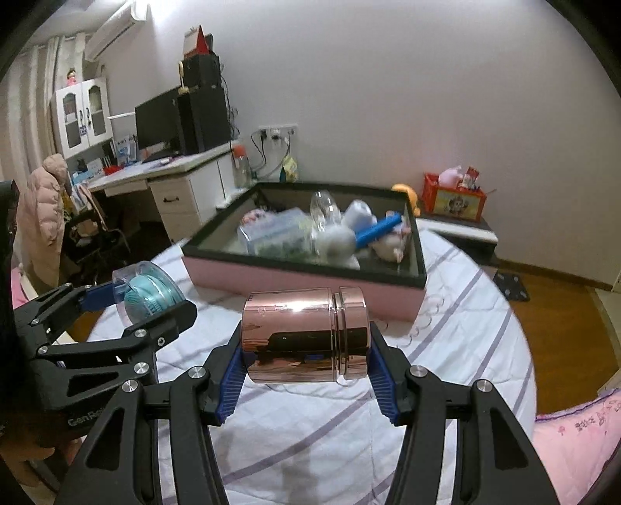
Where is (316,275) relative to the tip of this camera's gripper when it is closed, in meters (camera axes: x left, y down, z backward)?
(-0.009, -0.028, -0.095)

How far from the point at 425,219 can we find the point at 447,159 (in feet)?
1.37

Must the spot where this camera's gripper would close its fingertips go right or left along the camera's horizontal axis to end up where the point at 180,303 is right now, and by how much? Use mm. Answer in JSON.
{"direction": "left", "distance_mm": 74}

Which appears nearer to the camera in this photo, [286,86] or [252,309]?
[252,309]

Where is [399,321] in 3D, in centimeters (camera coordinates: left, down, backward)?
(-9.6, 5.7, -22.8)

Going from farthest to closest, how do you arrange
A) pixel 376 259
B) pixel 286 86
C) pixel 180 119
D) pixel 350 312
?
1. pixel 286 86
2. pixel 180 119
3. pixel 376 259
4. pixel 350 312

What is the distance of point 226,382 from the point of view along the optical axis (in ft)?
0.23

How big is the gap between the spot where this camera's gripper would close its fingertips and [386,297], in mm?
116

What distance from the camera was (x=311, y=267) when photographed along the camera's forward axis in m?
0.22

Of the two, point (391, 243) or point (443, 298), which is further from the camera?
point (391, 243)

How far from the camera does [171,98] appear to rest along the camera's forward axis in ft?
3.33

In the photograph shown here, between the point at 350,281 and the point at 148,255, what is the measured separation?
1.91 meters

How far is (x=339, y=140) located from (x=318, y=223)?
3.506 feet

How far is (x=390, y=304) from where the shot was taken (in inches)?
8.66

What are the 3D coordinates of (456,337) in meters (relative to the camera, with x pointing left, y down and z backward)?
(-0.154, 0.072, -0.200)

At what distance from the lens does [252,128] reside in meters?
1.22

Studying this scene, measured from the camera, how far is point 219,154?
44.42 inches

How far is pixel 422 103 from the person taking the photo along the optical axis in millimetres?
904

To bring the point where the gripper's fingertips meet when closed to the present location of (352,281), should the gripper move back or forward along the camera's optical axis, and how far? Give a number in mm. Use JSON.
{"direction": "forward", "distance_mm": 88}

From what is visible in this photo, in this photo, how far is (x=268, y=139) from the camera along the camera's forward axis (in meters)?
1.24

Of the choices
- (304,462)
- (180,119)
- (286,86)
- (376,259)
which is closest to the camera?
(304,462)

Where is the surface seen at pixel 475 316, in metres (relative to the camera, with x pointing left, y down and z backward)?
(-0.192, 0.056, -0.217)

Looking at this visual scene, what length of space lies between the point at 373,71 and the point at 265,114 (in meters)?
0.65

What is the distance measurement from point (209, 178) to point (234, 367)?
1.20m

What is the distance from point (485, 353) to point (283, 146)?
4.433 ft

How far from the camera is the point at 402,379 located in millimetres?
69

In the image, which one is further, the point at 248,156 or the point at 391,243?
the point at 248,156
